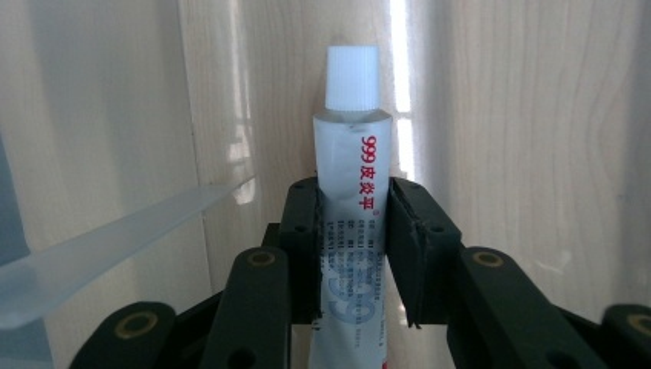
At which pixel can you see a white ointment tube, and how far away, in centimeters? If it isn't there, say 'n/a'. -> (349,223), 9.2 centimetres
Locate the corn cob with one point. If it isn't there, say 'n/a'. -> n/a
